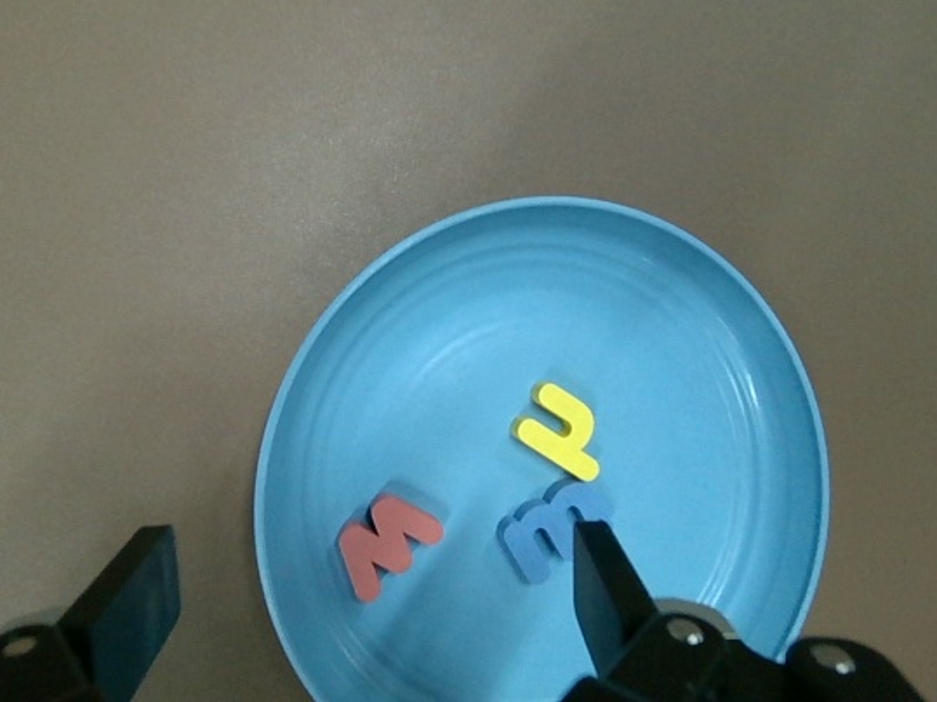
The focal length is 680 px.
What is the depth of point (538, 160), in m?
0.253
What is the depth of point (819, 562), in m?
0.231
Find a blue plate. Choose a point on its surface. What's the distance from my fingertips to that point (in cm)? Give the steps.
Where the fingertips would meet: at (376, 532), depth ≈ 16.4 cm
Blue plate: at (593, 298), depth ≈ 24.5 cm
Ahead = object depth - fingertip depth = 24.5 - 16.4 = 8.1 cm
Right of the fingertips ≈ 7.4 cm
Down from the fingertips ≈ -5.6 cm
Straight-line distance = √(ahead² + right² + down²) = √(8.1² + 7.4² + (-5.6)²) = 12.3 cm
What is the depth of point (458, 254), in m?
0.230
